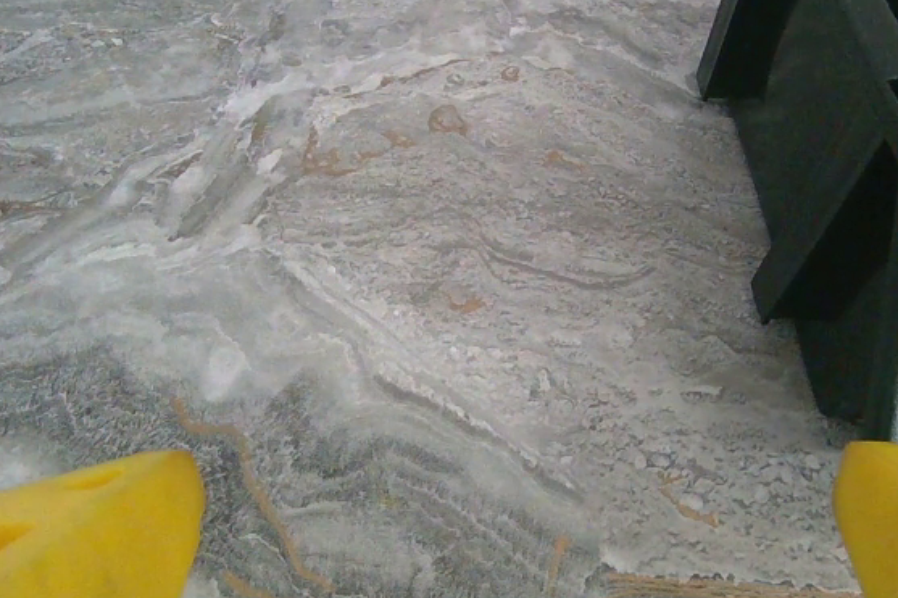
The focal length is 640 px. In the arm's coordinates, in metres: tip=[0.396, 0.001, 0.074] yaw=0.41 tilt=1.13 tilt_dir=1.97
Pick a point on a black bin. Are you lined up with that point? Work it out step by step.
Black bin: at (860, 50)
Spot straight below the gripper: (506, 572)
Offset right in the image ~ 0.068 m
Offset up in the image ~ 0.077 m
Image right, in the arm's axes = (cos(yaw), sin(yaw)) = (cos(0.41), sin(0.41)) = (0.917, 0.399)
Image up, in the arm's axes = (-sin(yaw), cos(yaw)) = (-0.399, 0.917)
Move = offset right * image right + offset up * image up = 0.068 * (0.917, 0.399) + 0.077 * (-0.399, 0.917) = (0.032, 0.098) m
New position = tip + move = (0.396, 0.001) + (0.032, 0.098) = (0.428, 0.099) m
Length of the move = sqrt(0.032**2 + 0.098**2) = 0.103 m
Lined up (within 0.02 m)? 0.103 >= 0.02, so no
